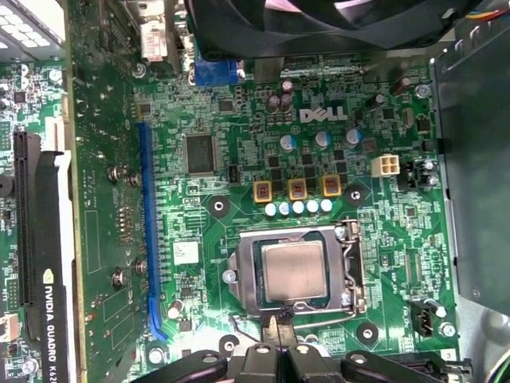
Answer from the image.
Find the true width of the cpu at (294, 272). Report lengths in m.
0.032m
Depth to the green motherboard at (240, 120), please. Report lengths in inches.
6.9in
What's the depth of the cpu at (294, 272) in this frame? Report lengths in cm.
16.6cm
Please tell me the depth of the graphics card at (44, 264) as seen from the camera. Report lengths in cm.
10.0cm
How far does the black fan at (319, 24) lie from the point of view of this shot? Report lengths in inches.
4.6in
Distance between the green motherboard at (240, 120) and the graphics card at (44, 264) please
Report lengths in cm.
11.5cm
